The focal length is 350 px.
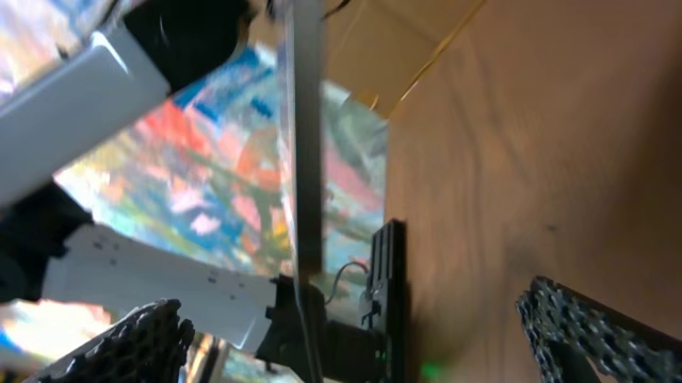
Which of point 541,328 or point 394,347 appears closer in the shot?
point 541,328

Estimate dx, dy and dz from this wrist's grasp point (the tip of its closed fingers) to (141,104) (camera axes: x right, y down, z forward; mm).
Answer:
(-135, -93, 141)

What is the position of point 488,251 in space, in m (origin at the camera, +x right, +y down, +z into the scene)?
(0.154, 0.063, 0.352)

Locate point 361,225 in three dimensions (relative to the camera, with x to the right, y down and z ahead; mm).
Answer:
(80, 117, 1161)

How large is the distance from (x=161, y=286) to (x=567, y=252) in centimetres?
35.4

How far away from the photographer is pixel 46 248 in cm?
29.4

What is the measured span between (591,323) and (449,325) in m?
0.32

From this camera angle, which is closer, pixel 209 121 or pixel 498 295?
pixel 498 295

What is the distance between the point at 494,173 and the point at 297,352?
0.29 m

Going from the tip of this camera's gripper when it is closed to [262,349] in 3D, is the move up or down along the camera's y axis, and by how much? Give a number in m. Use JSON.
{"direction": "down", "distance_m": 0.119}

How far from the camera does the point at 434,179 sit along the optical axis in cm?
50.9

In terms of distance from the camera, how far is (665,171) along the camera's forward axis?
235mm

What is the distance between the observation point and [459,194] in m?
0.44

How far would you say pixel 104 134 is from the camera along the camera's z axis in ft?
0.81

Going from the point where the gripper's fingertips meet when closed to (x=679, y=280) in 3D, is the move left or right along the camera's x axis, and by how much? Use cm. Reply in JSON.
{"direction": "right", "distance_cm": 20.4}

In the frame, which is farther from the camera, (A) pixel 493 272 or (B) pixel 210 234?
(B) pixel 210 234

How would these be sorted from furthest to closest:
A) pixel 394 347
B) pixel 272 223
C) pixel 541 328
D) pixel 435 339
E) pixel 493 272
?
pixel 272 223 → pixel 394 347 → pixel 435 339 → pixel 493 272 → pixel 541 328

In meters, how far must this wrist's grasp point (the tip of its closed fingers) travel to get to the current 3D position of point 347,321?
0.40

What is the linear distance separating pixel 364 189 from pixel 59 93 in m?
0.85

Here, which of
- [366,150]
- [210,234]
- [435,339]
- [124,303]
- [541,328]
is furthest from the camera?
[210,234]

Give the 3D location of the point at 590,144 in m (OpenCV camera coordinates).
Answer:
(0.219, -0.040, 0.296)

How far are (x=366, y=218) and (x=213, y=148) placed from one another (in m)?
0.52

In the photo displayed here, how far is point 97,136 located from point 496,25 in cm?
54.5

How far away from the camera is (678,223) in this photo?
21.7cm

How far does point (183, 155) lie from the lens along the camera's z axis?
3.452 feet

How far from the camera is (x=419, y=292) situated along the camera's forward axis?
1.404 ft

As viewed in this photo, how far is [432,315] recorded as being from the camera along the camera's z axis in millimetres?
390
